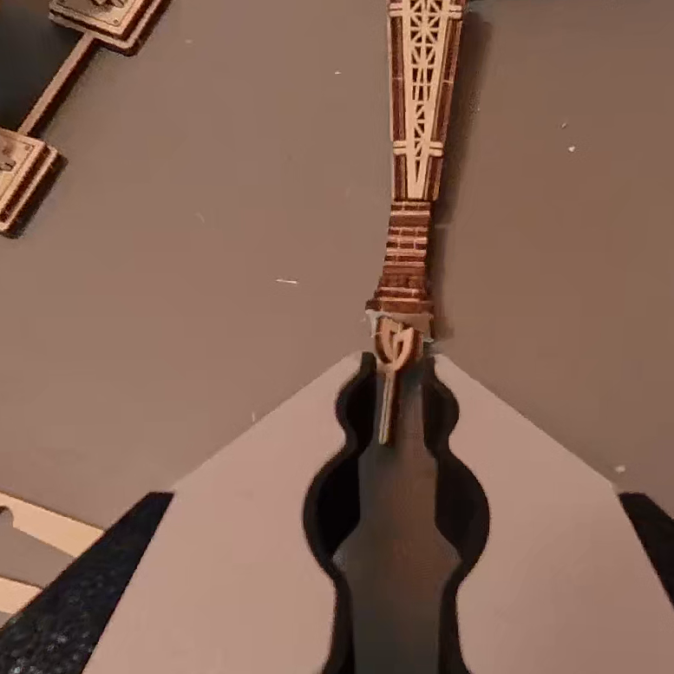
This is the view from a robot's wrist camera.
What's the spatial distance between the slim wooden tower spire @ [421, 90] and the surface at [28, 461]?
124mm.
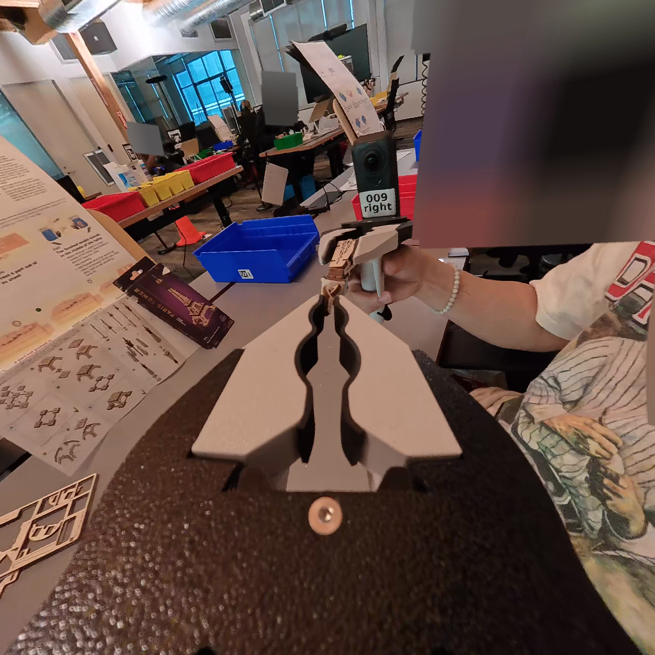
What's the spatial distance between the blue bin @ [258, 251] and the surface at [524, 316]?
555mm.
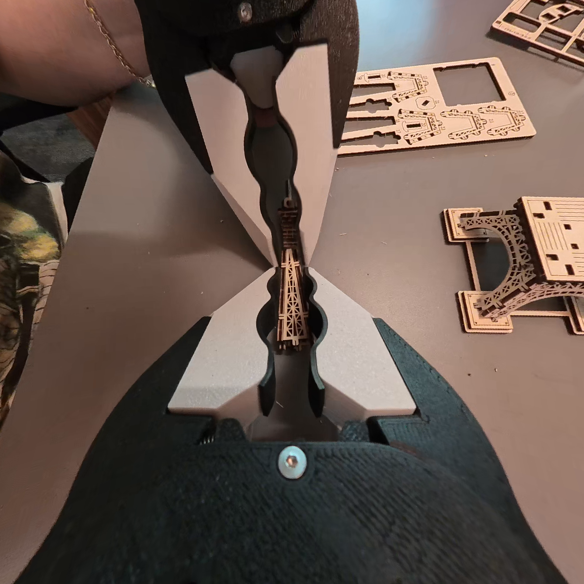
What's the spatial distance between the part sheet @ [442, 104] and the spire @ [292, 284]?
199mm.
